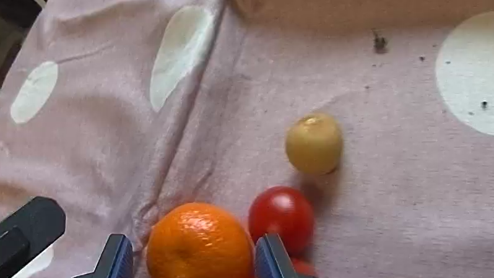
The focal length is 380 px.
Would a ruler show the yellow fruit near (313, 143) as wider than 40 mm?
No.
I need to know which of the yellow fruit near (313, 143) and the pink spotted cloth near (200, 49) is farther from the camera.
Farther: the pink spotted cloth
